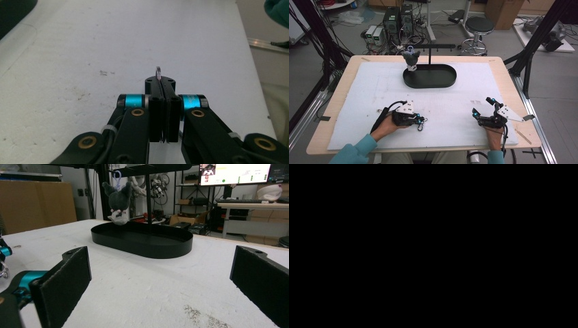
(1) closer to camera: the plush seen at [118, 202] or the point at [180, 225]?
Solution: plush seen at [118, 202]
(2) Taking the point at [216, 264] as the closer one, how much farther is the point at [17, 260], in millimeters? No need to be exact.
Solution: 42
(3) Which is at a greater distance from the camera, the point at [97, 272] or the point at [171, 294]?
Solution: point at [97, 272]
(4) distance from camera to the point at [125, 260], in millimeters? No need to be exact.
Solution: 304
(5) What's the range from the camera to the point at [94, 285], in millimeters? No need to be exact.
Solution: 227
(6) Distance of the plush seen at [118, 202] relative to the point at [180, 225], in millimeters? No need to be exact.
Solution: 1476
